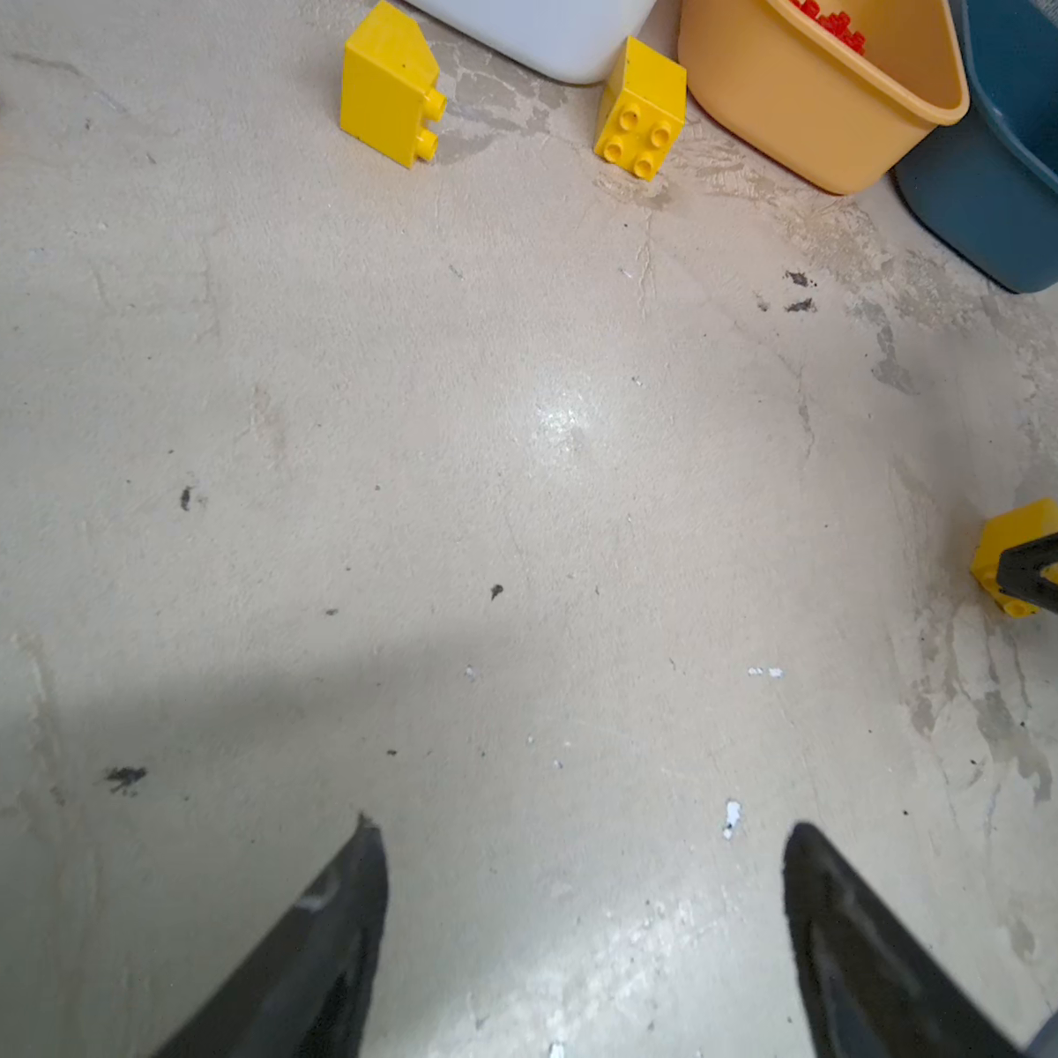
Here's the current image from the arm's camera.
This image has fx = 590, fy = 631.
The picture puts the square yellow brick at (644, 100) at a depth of 10 in.
